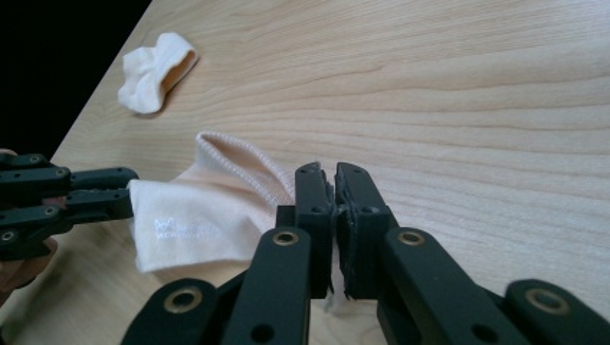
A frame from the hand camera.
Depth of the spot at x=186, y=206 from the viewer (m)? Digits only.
0.163
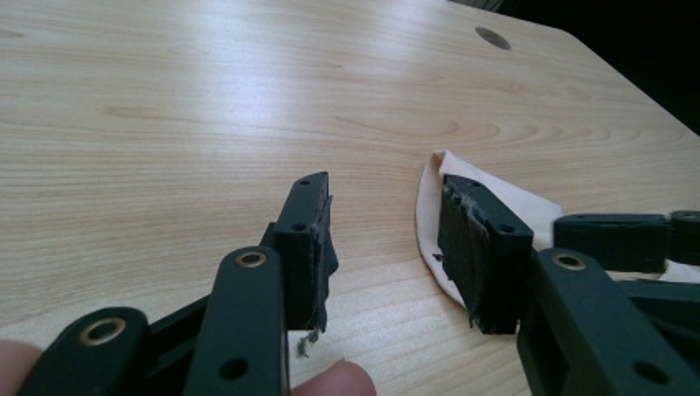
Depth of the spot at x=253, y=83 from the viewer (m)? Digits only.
0.209
